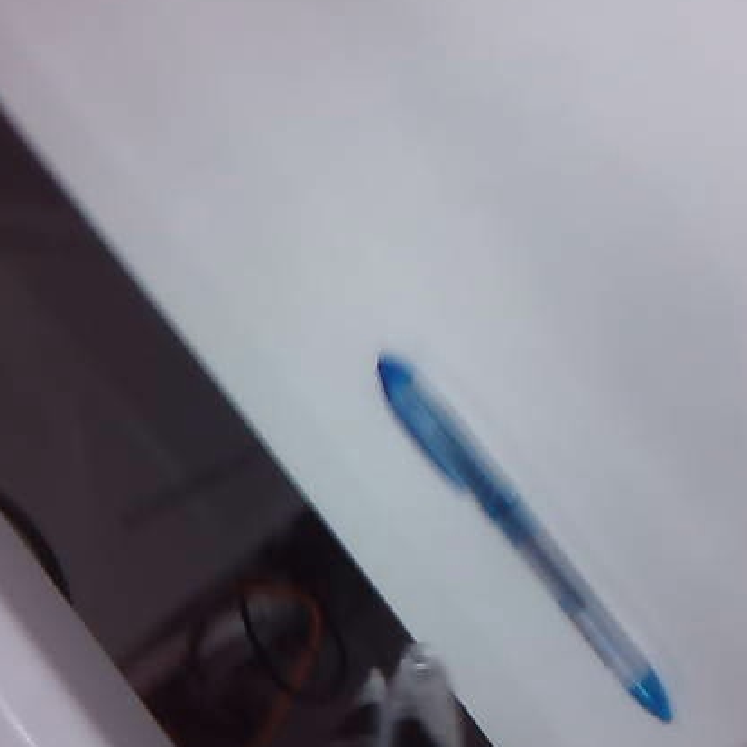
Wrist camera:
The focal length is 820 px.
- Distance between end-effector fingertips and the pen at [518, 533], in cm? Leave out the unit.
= 18.8
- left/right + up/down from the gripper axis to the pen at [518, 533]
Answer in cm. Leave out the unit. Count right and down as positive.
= 2.7, 10.7
